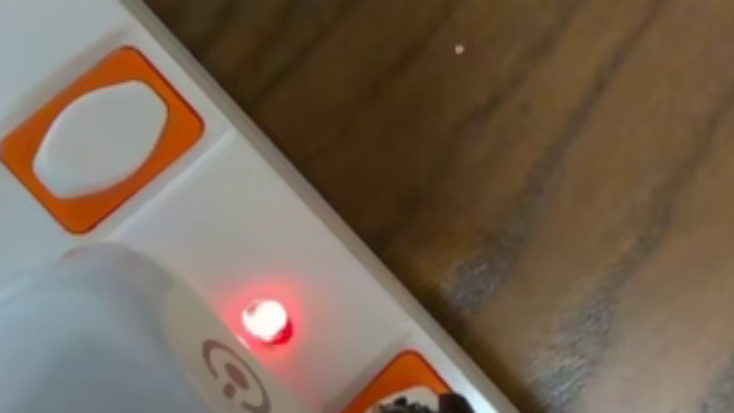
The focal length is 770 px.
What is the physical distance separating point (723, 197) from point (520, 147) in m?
0.033

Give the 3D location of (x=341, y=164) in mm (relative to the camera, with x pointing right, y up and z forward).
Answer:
(-4, 7, 119)

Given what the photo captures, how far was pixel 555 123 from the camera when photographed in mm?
117

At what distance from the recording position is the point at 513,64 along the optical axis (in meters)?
0.116

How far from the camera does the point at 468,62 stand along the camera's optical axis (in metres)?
0.117

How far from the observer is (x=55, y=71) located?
0.097 m

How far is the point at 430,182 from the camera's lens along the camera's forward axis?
0.119m

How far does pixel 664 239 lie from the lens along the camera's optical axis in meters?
0.119

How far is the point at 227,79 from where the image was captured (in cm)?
11.8

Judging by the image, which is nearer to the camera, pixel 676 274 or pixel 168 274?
pixel 168 274

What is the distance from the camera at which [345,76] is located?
118 mm

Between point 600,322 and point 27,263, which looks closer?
point 27,263

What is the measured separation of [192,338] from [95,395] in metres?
0.011

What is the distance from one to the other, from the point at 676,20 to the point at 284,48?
0.060m

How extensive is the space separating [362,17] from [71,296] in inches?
2.52

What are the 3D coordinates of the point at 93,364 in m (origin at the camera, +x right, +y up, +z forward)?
(-0.024, -0.014, 0.069)

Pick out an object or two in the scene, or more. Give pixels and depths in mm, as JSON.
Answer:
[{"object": "orange switch", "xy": [397, 388], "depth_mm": 103}, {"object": "lit red light", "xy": [267, 324], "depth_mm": 98}]
